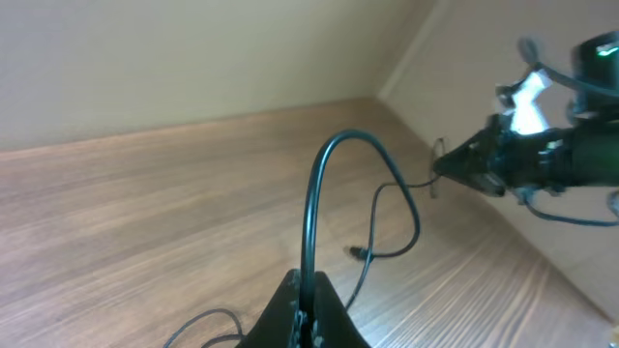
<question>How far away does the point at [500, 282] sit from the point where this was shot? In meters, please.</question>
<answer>roughly 0.625 meters</answer>
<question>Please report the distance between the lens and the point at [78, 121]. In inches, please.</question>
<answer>roughly 18.8 inches</answer>
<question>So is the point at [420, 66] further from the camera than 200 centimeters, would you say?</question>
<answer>no</answer>
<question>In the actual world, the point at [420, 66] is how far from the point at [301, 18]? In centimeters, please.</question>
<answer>roughly 43.1 centimeters</answer>
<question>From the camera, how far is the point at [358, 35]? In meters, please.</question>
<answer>roughly 0.715 meters</answer>
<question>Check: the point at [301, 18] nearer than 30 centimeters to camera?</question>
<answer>no</answer>
